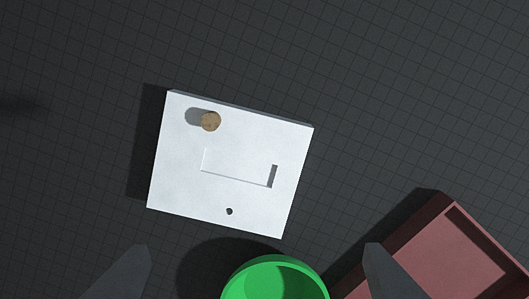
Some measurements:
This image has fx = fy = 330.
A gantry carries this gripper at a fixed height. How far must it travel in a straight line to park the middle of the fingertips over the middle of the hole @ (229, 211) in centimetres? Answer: 5.4 centimeters
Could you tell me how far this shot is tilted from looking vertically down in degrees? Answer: 14 deg
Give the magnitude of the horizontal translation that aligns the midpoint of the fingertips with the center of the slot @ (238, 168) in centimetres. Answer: 2.0 centimeters
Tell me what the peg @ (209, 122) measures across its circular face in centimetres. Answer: 1.5 centimeters
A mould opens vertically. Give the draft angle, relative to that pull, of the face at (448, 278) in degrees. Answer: 90 deg
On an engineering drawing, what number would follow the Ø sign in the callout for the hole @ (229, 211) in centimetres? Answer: 0.6 centimeters
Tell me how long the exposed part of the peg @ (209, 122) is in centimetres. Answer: 1.1 centimeters
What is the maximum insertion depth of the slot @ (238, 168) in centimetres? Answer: 0.4 centimeters
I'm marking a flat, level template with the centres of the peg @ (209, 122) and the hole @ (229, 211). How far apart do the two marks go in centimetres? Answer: 7.9 centimeters
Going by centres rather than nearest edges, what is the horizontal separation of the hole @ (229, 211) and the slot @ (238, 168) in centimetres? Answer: 4.0 centimeters
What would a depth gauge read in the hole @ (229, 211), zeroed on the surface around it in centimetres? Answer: 1.2 centimeters
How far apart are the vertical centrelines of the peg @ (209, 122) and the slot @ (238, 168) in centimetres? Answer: 4.5 centimeters
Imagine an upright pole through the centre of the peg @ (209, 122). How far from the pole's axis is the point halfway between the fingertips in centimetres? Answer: 5.1 centimeters
